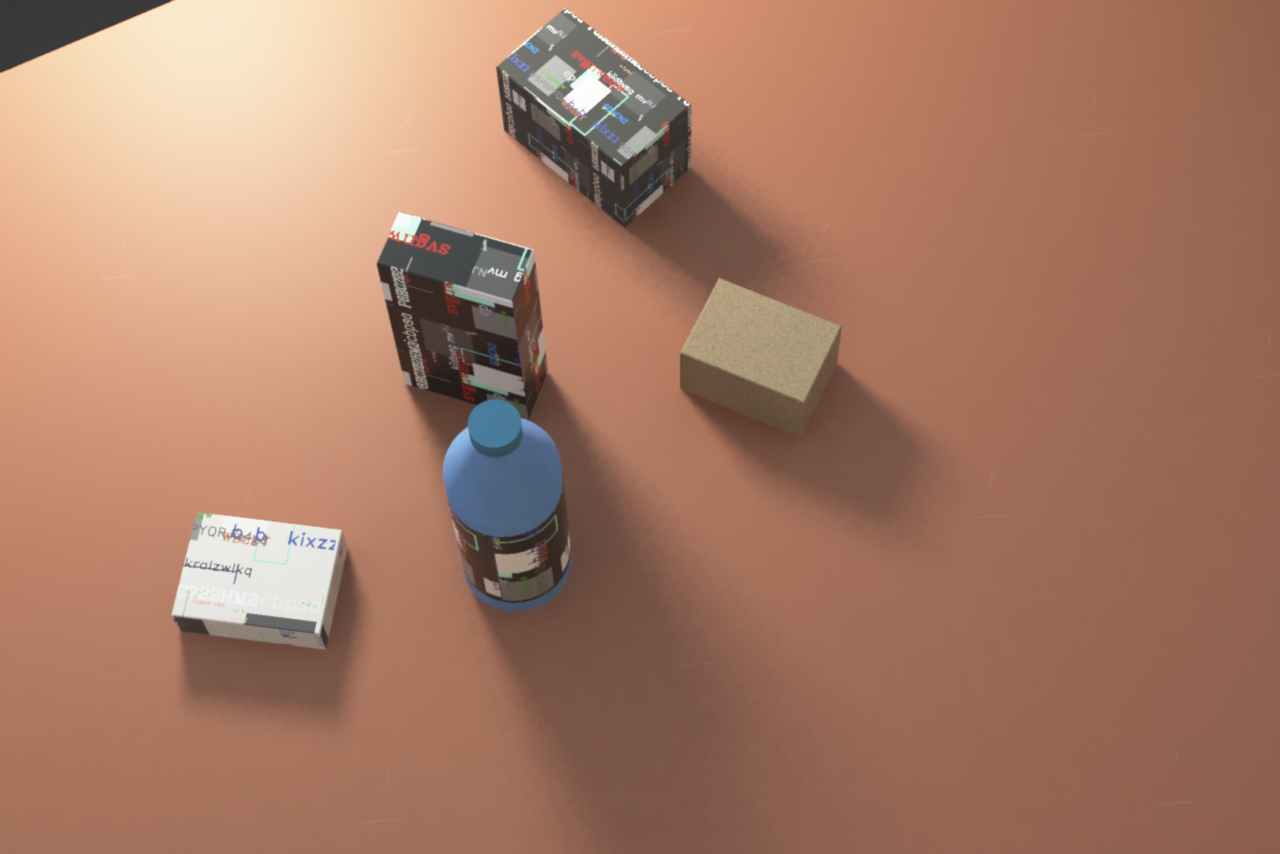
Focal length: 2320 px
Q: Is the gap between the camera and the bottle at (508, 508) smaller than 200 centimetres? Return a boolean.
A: True
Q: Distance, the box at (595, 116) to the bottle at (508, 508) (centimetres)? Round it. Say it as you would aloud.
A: Thirty-two centimetres
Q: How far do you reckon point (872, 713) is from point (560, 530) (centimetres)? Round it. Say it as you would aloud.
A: Twenty-two centimetres
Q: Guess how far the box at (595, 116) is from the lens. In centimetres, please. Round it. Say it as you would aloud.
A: One hundred fifty-three centimetres
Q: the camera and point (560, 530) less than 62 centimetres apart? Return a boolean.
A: False
